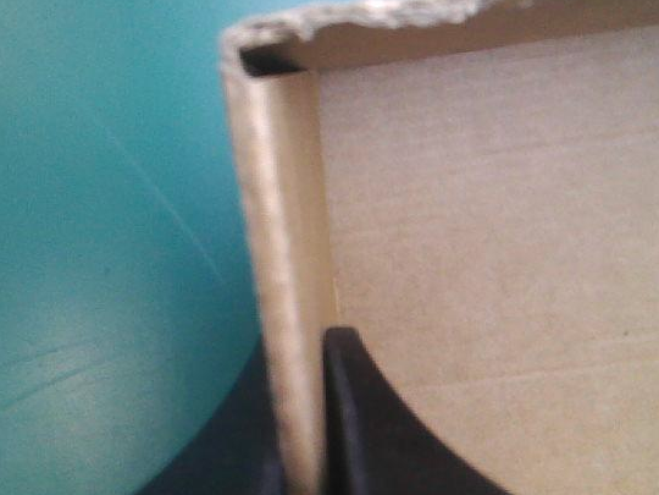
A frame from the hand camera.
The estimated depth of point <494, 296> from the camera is 20.0 cm.
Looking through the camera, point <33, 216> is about 24.1 cm away.
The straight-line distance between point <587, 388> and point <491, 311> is 4.1 cm.
